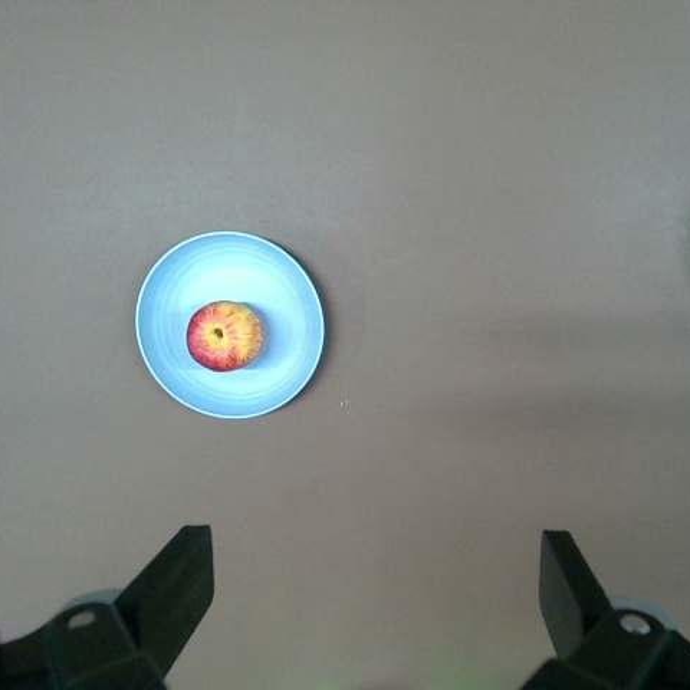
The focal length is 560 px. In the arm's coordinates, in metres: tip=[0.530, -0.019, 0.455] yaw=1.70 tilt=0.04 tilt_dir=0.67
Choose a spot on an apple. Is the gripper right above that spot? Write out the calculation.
Apple: at (224, 329)
Going straight down, the gripper lands at: (395, 356)
Gap right in the image ≈ -0.167 m
Gap up in the image ≈ 0.038 m
Image right, in the arm's axes = (cos(yaw), sin(yaw)) = (cos(1.70), sin(1.70)) = (-0.129, 0.992)
Image up, in the arm's axes = (-sin(yaw), cos(yaw)) = (-0.992, -0.129)
Move = gap right × image right + gap up × image up = -0.167 × (-0.129, 0.992) + 0.038 × (-0.992, -0.129) = (-0.016, -0.171) m
New position = tip + move = (0.530, -0.019) + (-0.016, -0.171) = (0.514, -0.190) m
Distance to move = √((-0.016)² + (-0.171)²) = 0.172 m
Lined up (within 0.02 m)? 0.172 ≥ 0.02, so no
